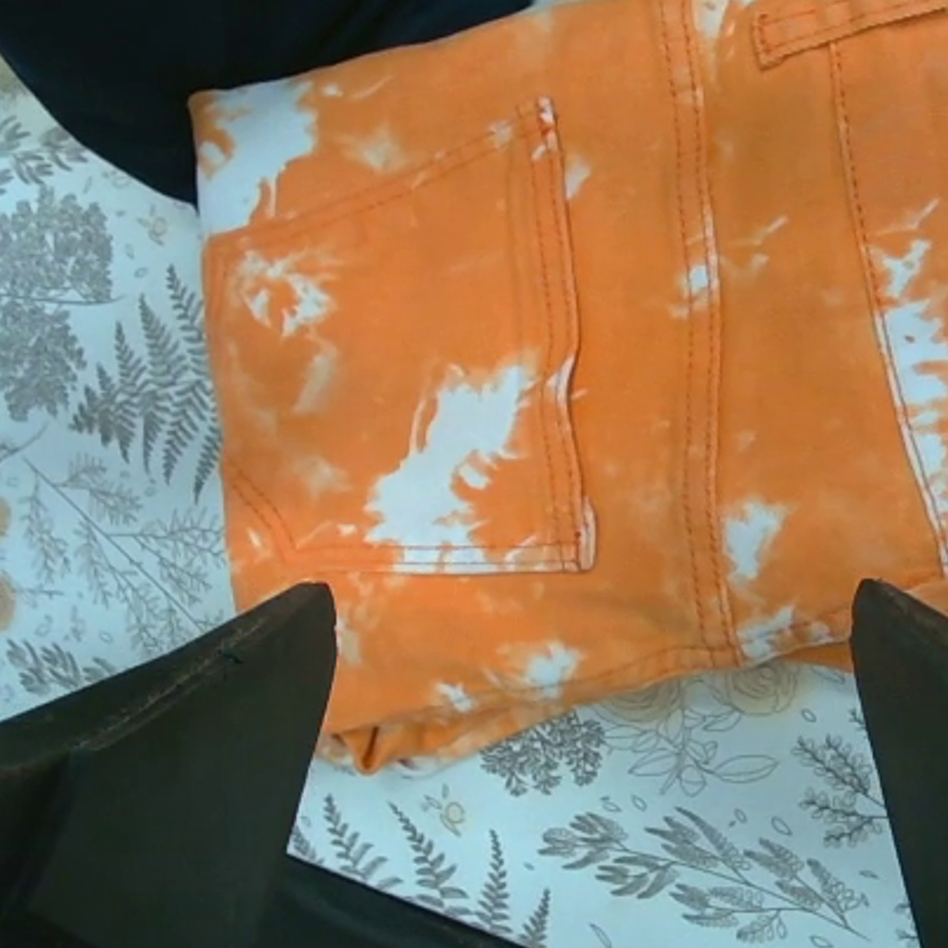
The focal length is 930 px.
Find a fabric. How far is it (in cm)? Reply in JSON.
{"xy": [697, 370], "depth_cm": 26.9}
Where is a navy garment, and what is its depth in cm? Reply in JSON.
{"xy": [121, 12], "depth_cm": 29.5}
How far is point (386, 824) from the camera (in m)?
0.347
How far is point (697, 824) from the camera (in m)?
0.303
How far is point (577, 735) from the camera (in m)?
0.320
